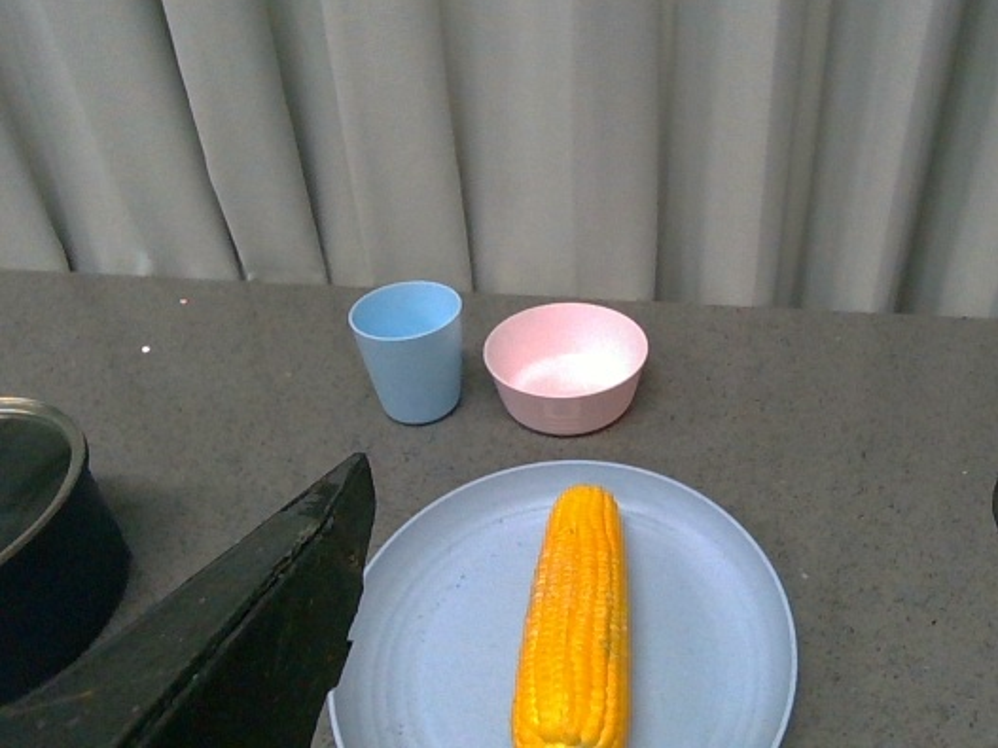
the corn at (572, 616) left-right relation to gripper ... Left.
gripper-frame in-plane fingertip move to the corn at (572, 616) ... 2.4 cm to the left, 23.1 cm down.
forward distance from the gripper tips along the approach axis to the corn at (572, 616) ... 15.3 cm.
